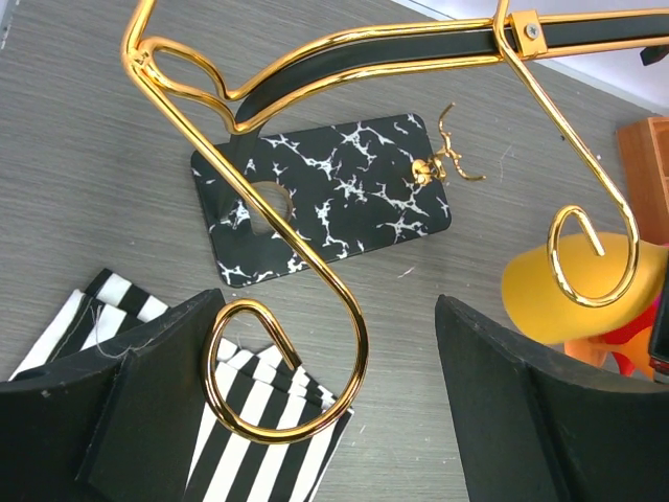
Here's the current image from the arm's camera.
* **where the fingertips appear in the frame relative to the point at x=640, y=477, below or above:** above
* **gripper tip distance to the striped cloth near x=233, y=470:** 30.4 cm
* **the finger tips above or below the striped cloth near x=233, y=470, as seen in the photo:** above
